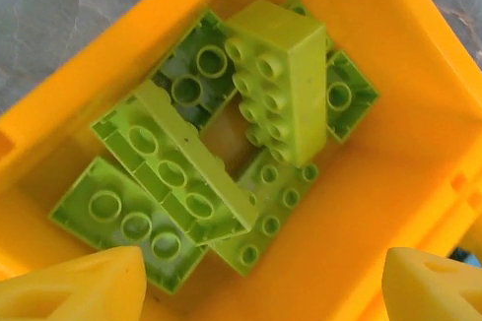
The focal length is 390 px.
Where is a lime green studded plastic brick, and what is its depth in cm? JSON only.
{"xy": [106, 210], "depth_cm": 16.3}
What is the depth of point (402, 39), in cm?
14.1
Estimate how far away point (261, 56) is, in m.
0.13
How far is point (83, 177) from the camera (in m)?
0.16
